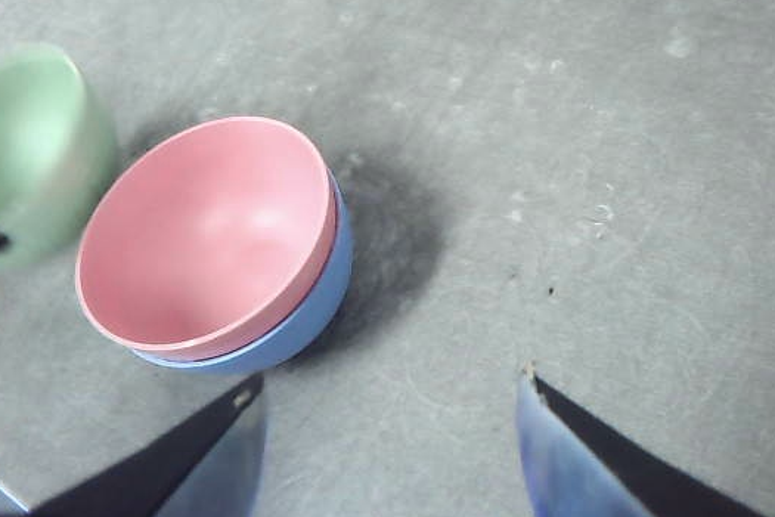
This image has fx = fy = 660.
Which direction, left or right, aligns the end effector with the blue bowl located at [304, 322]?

Horizontally, the blue bowl located at [304, 322] is offset from the gripper to the left.

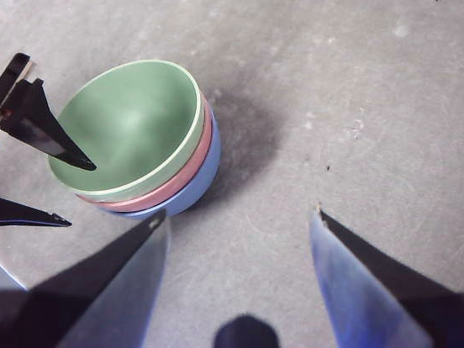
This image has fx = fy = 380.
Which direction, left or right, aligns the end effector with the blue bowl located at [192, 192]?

Horizontally, the blue bowl located at [192, 192] is offset from the gripper to the left.

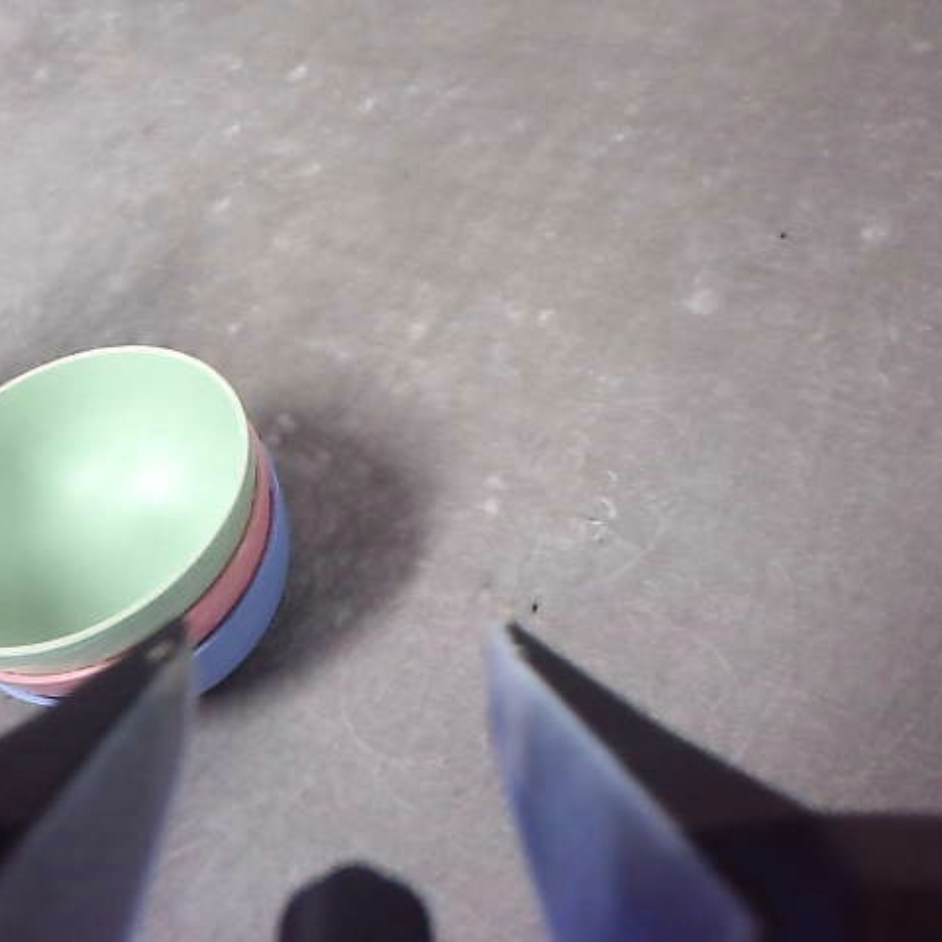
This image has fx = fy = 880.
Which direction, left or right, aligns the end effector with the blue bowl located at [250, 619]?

Horizontally, the blue bowl located at [250, 619] is offset from the gripper to the left.

